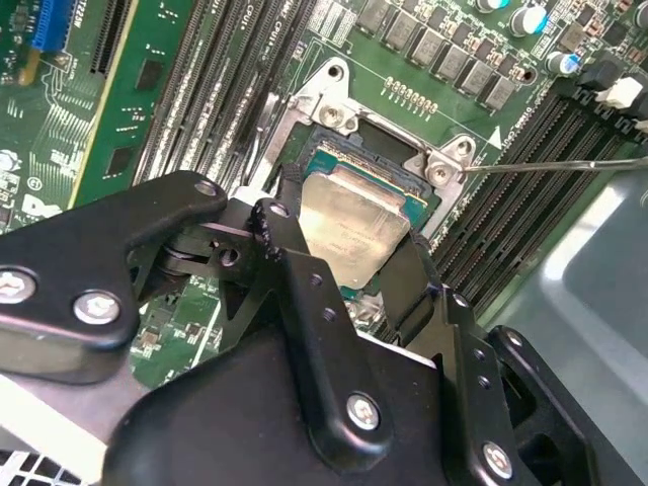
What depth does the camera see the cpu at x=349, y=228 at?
143 millimetres or so.
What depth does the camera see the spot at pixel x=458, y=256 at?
172 millimetres or so.
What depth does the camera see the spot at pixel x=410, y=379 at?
84 millimetres or so.
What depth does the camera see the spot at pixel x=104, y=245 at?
71 millimetres or so.
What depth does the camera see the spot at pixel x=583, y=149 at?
153 millimetres or so.
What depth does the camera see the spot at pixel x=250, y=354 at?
70 millimetres or so.
